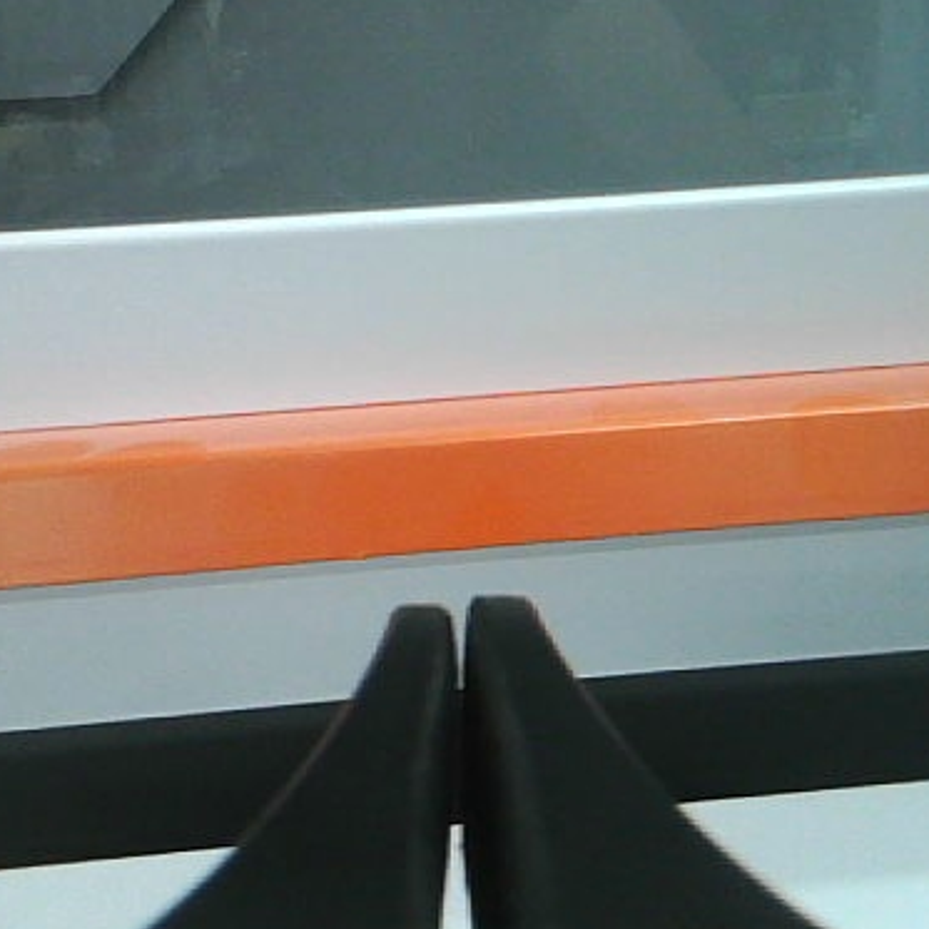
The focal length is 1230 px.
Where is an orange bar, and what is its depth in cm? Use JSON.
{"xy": [195, 494], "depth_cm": 22.0}
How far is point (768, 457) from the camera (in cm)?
22.7
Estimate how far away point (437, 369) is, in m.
0.240
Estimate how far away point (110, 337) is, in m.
0.232
